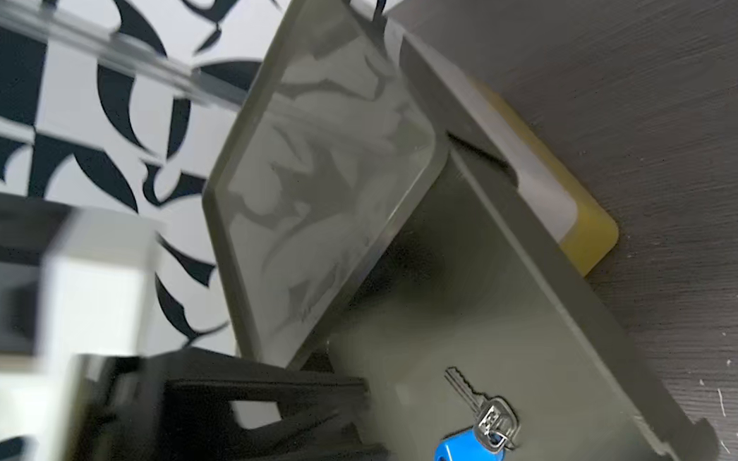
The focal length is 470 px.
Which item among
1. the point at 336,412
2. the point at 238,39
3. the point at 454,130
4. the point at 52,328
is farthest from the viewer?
the point at 238,39

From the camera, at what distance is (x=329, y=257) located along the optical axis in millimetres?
281

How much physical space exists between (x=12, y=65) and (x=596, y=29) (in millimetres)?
796

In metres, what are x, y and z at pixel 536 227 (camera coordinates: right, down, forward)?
(0.081, -0.001, 0.218)

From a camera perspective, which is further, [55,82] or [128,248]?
[55,82]

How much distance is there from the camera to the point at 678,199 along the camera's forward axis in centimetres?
31.8

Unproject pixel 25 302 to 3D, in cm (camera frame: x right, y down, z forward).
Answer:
(-7.9, 1.6, 12.6)

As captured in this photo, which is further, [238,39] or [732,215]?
[238,39]

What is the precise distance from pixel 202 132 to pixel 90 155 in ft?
0.59

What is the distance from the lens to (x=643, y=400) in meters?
0.15

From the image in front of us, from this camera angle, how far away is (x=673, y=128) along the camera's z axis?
1.086 ft

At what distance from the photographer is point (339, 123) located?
296 mm

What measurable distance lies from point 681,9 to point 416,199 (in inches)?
11.27

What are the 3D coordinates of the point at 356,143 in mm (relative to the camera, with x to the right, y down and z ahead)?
(-5, -45, 278)

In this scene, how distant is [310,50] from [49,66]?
652 mm

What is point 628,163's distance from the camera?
0.35 metres

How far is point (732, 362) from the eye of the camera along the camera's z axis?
10.68 inches

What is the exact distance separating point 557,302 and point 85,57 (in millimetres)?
884

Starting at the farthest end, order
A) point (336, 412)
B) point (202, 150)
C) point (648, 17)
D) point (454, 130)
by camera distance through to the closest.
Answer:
point (202, 150), point (648, 17), point (454, 130), point (336, 412)

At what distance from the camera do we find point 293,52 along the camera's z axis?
1.165ft

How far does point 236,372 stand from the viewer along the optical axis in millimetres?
201

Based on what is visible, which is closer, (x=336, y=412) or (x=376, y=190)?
(x=336, y=412)

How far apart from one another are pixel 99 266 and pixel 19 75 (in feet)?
2.68
